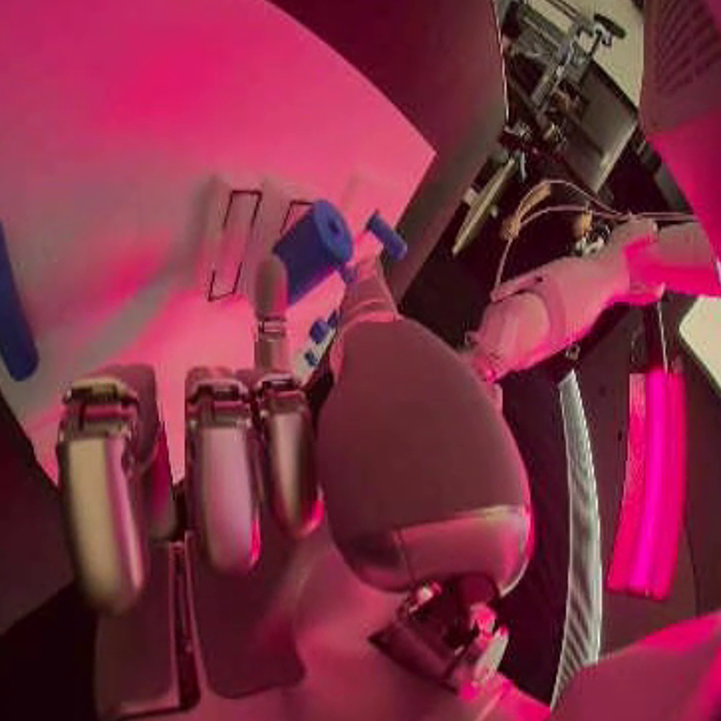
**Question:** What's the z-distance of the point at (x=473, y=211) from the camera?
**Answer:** Roughly 152.5 centimeters

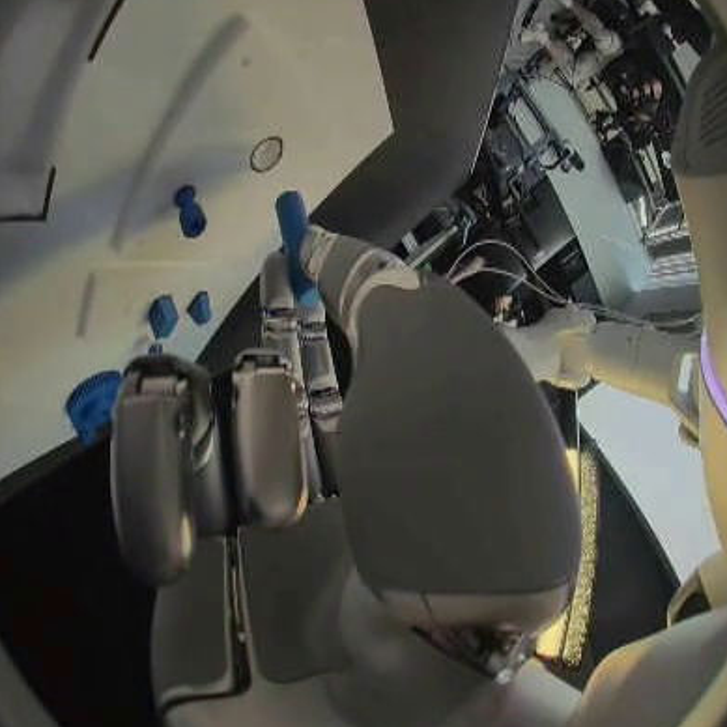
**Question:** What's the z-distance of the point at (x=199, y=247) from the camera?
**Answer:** Roughly 14.2 centimeters

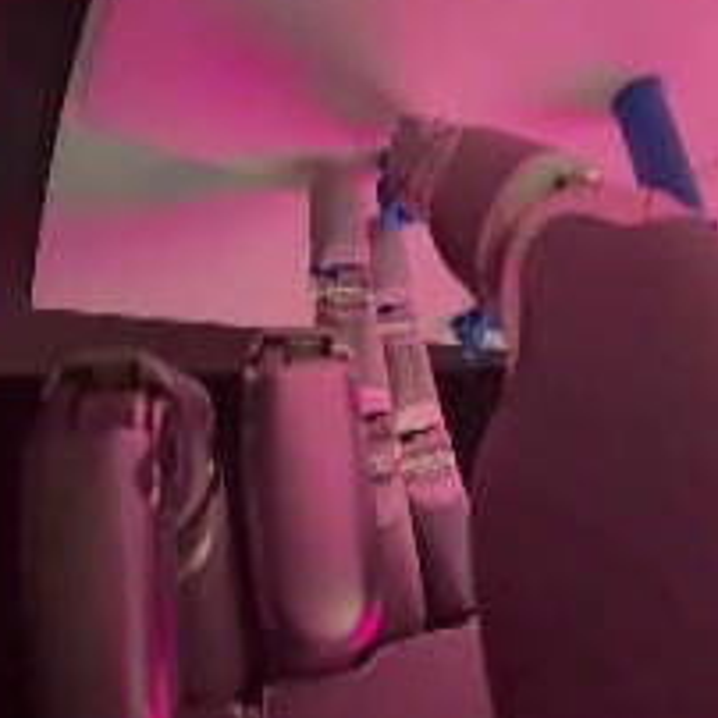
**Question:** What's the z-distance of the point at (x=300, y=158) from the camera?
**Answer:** Roughly 14.0 centimeters

